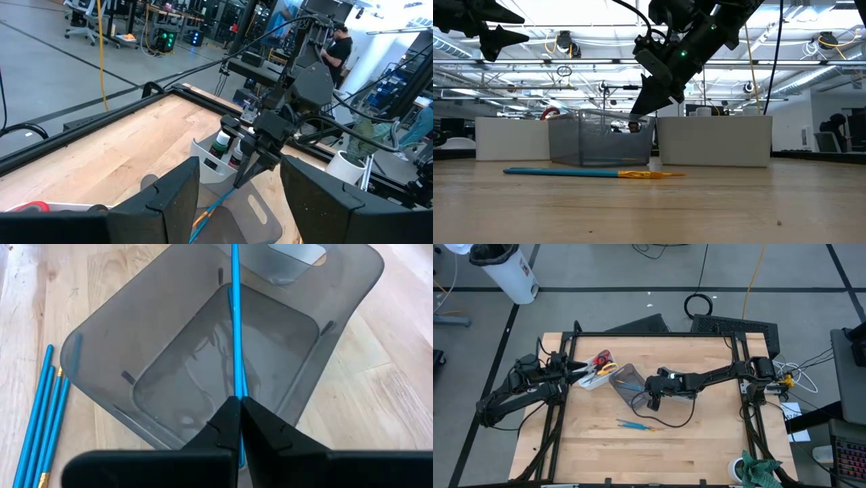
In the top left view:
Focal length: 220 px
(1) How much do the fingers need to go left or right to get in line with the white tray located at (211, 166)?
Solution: Best guess: 2.5 centimetres left.
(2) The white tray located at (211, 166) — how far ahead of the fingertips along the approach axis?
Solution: Approx. 29.1 centimetres.
